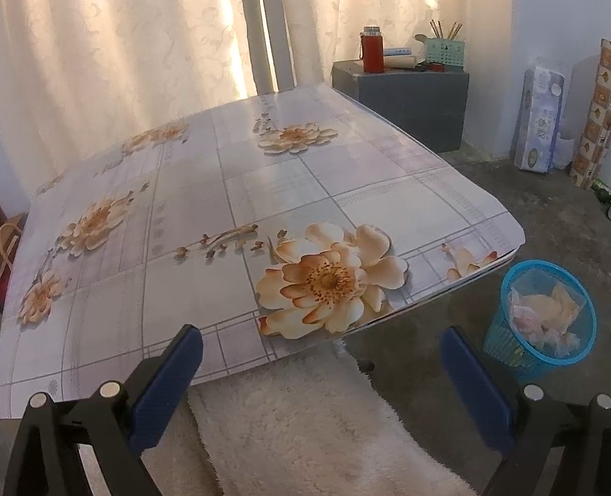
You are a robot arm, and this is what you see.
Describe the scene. A large flat surface with a floral, tiled pattern fills much of the view, with white fluffy fabric below its near edge. A blue basket lined with a plastic bag stands on the dark floor to the right. Behind are pale curtains and a grey box-like stand holding a red bottle and a green basket.
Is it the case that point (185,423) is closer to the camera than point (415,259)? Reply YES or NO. YES
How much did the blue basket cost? Can't tell from the photo.
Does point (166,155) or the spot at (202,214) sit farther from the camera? Point (166,155)
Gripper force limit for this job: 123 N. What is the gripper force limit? 123 N.
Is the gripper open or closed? Open.
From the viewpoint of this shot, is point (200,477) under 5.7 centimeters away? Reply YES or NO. NO
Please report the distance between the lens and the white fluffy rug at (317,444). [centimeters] 14.5 centimeters
